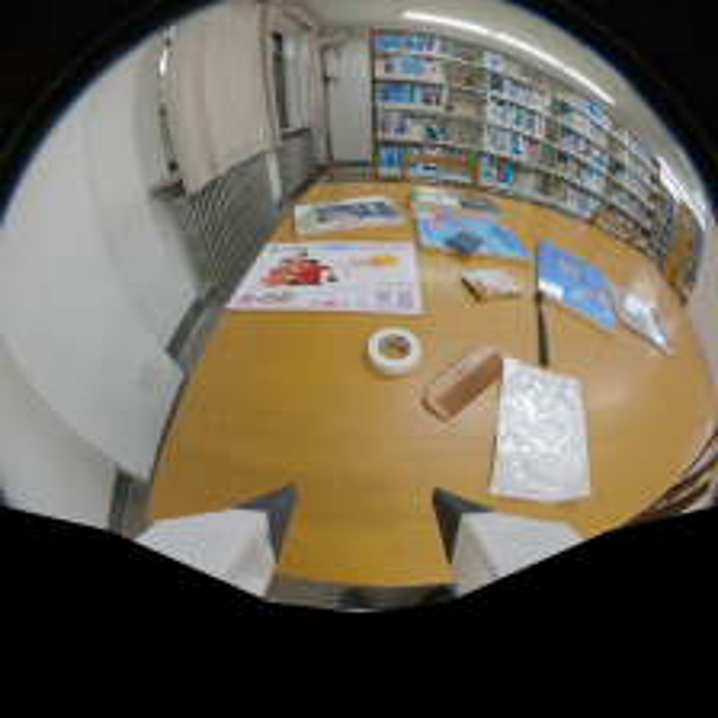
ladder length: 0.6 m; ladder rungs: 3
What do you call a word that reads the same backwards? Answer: A palindrome
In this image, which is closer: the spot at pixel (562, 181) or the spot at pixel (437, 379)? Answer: spot at pixel (437, 379)
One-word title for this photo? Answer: Library
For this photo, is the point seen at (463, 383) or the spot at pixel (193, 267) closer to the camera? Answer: point seen at (463, 383)
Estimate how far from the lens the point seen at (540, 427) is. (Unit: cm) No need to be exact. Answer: 27
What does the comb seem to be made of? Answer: It seems to be made of wood.
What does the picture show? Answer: A wooden table holds books, a poster, a comb, a roll of tape and a plastic packet, with full bookshelves behind it.
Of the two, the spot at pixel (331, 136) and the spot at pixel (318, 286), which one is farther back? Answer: spot at pixel (331, 136)
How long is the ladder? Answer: 0.6 m
